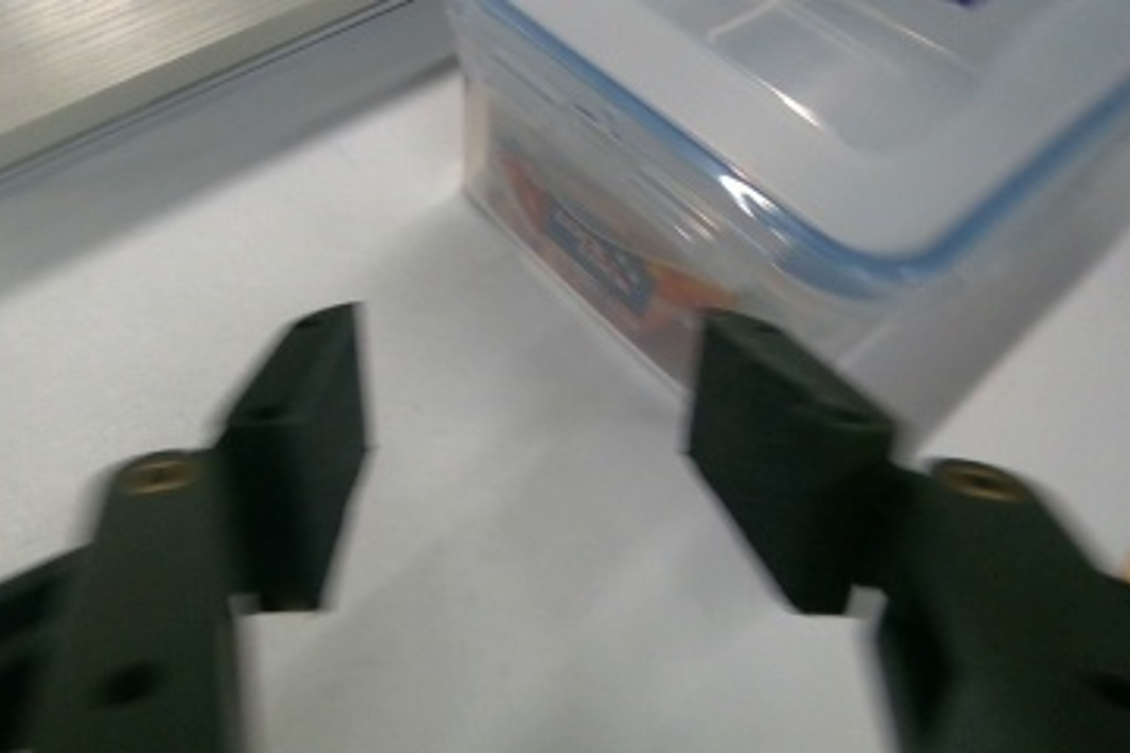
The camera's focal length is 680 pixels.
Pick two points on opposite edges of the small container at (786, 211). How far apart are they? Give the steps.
Physical size ≈ 13.6 cm
Edge pixels: (469, 191), (1062, 191)
Size in the image = 1062 − 469 = 593 px
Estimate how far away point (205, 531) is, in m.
0.07
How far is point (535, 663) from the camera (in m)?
0.14
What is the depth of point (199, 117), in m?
0.21
